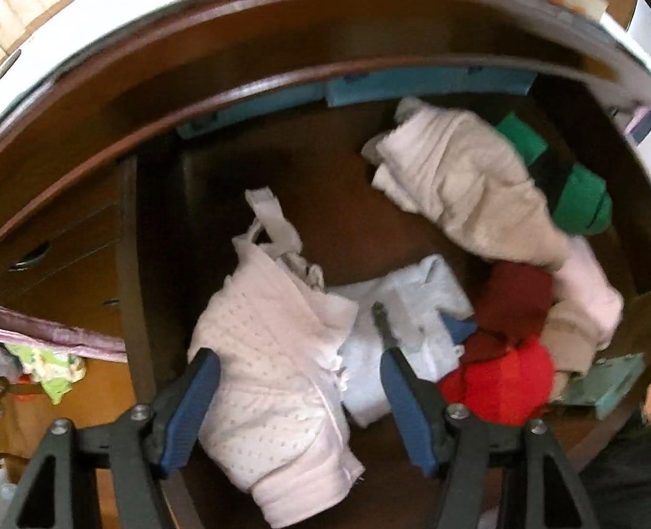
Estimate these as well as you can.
[INFO] the surface at (299, 392)–the surface at (427, 65) distance: 6.6 inches
[INFO] depth to the surface at (299, 392): 4.1 inches
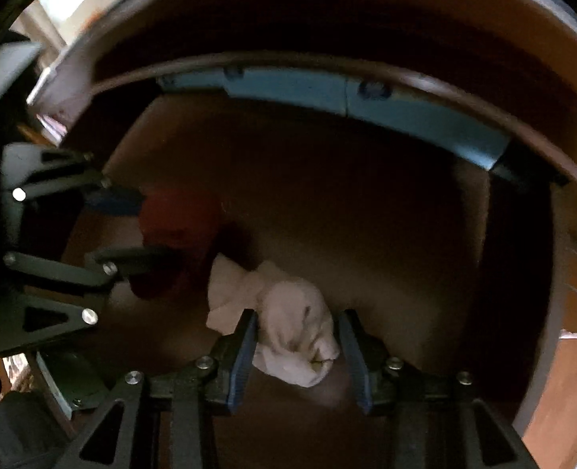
[INFO] the surface at (469, 387)–the surface at (273, 201) distance: 6.2 inches
[INFO] depth to the surface at (469, 387): 2.2 inches
